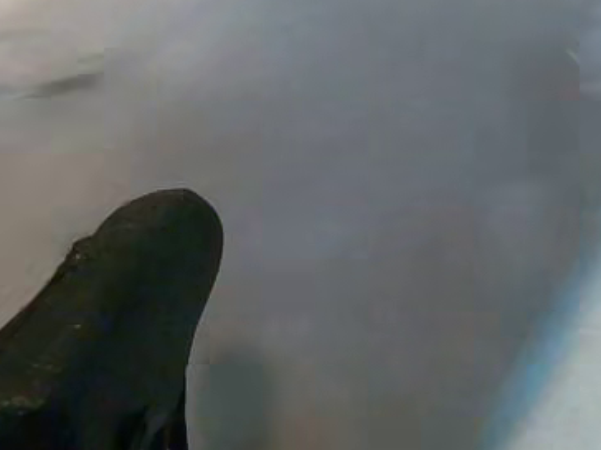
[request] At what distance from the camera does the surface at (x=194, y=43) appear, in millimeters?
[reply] about 193 millimetres
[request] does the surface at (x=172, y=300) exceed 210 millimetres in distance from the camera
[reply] nope
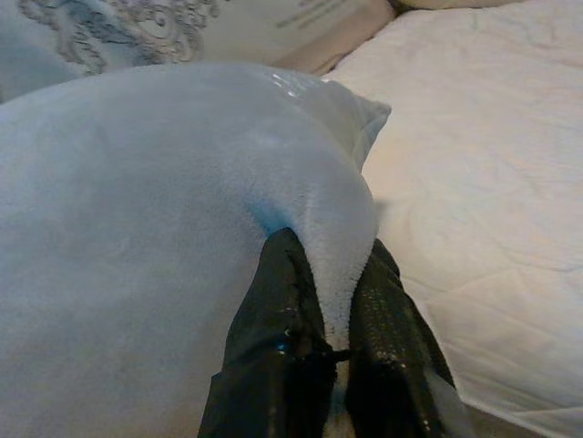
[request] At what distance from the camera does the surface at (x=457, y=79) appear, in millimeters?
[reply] about 678 millimetres
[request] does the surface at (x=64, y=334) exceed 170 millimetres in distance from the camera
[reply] nope
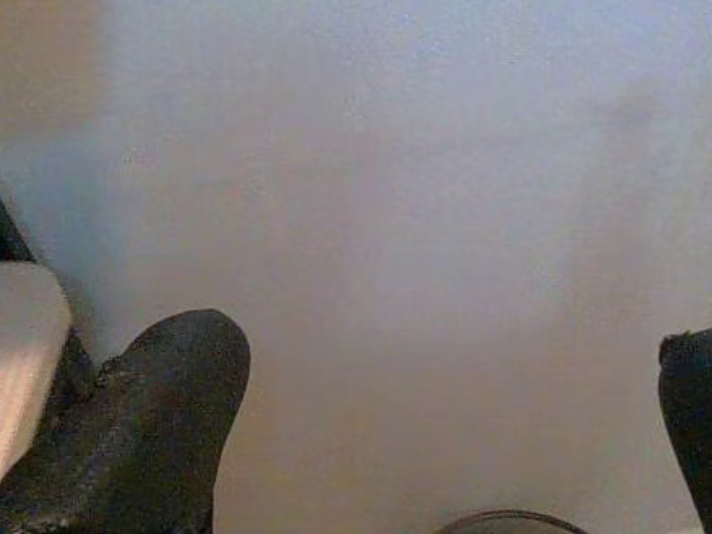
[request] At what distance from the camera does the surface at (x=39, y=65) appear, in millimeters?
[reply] about 378 millimetres
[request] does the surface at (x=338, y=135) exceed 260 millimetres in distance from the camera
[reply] yep
